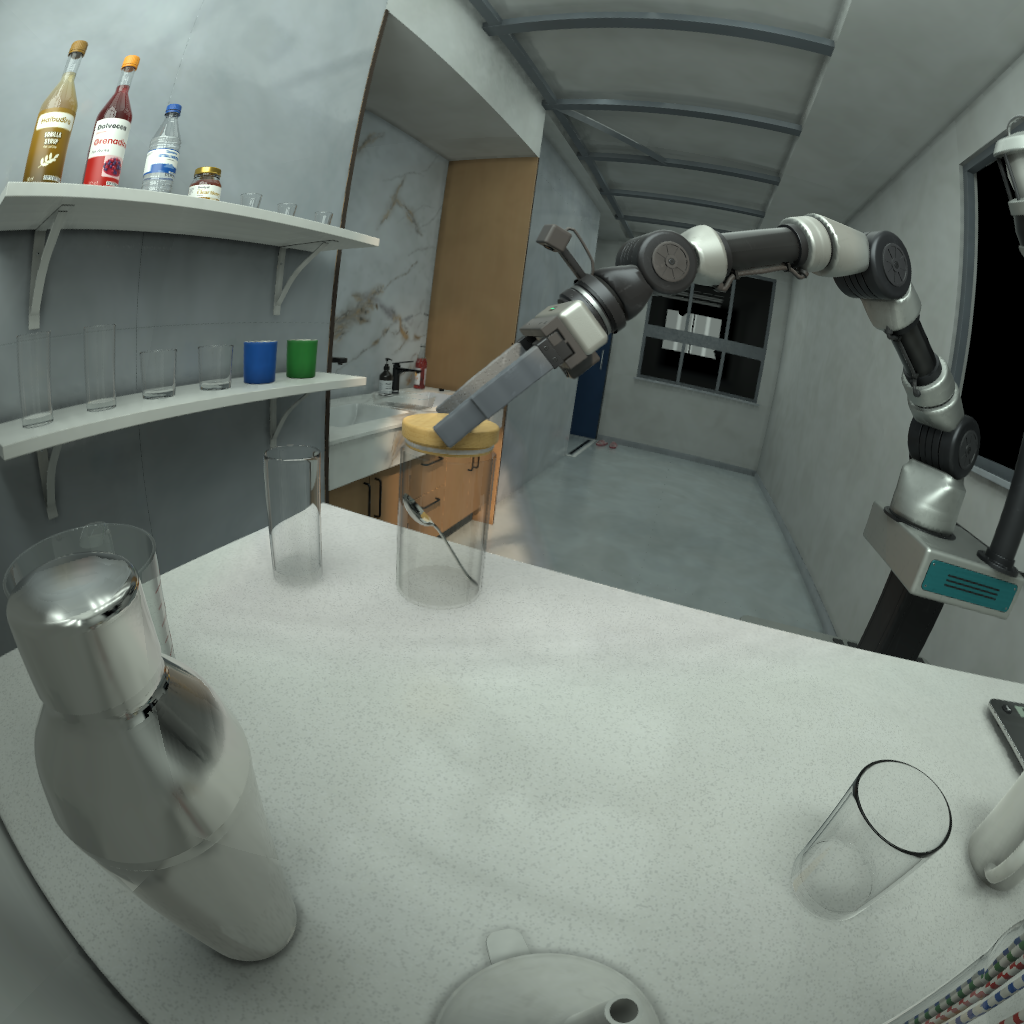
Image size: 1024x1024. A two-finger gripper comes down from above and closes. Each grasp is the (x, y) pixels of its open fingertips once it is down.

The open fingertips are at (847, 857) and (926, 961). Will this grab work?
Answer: No

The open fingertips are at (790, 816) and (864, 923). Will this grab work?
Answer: No

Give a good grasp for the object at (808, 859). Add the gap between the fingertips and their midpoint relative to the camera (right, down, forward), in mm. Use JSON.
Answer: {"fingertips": [[836, 791], [922, 875]], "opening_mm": 90, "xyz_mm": [230, 201, 186]}

